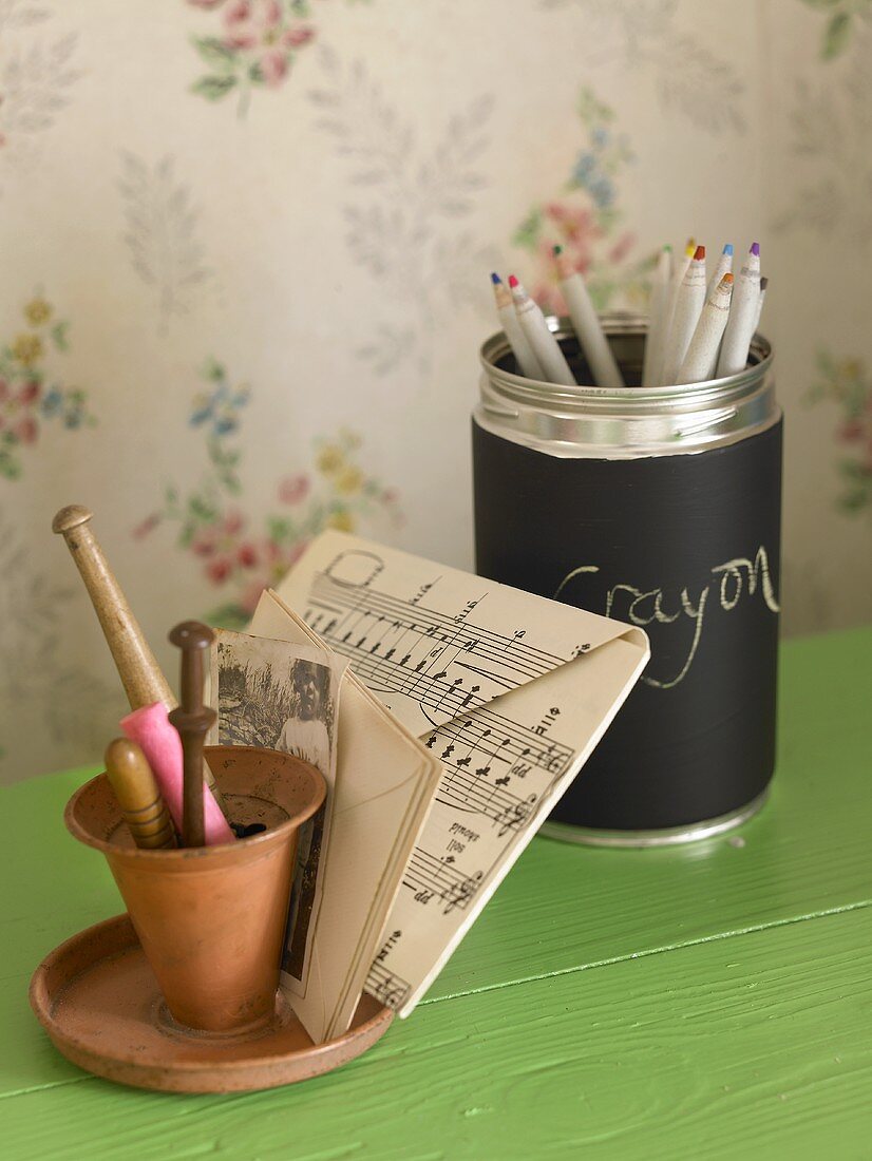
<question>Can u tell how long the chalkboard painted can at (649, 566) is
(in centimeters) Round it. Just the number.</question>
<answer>15</answer>
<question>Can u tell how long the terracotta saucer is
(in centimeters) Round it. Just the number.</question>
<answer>9</answer>
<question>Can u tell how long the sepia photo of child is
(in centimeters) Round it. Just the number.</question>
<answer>9</answer>
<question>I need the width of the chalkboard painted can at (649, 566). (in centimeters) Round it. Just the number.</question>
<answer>9</answer>
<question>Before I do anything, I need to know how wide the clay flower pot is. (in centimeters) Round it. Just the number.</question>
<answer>7</answer>
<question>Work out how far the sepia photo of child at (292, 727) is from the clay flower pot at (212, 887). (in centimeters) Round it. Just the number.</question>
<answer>6</answer>
